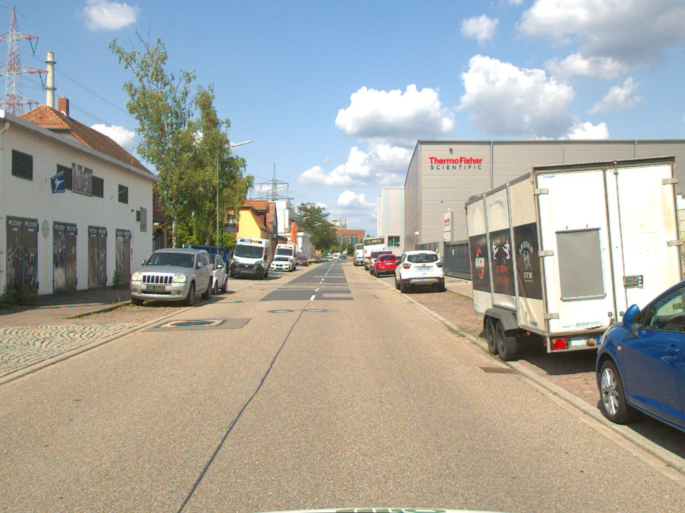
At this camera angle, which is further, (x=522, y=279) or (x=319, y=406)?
(x=522, y=279)

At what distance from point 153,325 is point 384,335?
5.96m

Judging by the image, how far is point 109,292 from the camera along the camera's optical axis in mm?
25116

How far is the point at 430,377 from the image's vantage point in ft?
29.9

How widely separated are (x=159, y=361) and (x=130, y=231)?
734 inches

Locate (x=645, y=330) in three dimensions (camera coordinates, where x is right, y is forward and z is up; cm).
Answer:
(267, 605, -62)

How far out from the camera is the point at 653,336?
5.95m

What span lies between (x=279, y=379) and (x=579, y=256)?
4.20 metres

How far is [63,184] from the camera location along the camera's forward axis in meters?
20.1

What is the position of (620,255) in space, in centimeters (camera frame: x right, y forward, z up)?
(370, 914, 2)

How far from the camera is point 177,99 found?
39090 mm

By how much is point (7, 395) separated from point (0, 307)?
31.6ft

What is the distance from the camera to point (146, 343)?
512 inches

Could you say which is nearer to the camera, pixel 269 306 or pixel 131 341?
pixel 131 341

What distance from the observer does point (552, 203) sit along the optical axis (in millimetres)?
9145

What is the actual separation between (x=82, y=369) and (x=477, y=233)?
7217 millimetres

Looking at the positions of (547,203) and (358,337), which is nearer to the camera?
(547,203)

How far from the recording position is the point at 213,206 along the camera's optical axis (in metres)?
49.6

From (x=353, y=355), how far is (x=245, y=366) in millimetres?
1831

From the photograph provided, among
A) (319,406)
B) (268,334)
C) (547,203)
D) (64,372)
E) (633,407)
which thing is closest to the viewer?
(633,407)

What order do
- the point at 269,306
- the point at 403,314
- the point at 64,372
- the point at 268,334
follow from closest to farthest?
the point at 64,372 → the point at 268,334 → the point at 403,314 → the point at 269,306

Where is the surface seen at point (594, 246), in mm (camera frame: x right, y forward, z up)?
(3341, 9132, 124)

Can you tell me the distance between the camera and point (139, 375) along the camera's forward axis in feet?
31.0
